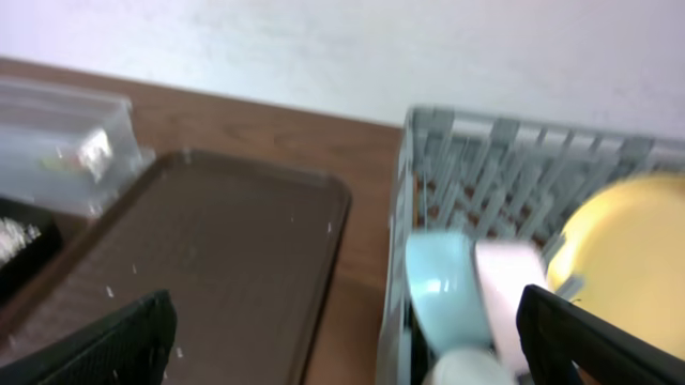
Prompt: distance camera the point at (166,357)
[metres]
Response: 0.093

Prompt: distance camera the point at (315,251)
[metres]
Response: 0.429

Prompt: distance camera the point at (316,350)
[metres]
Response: 0.347

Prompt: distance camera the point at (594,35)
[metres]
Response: 0.478

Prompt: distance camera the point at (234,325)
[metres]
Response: 0.357

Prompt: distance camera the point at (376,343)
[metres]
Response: 0.355

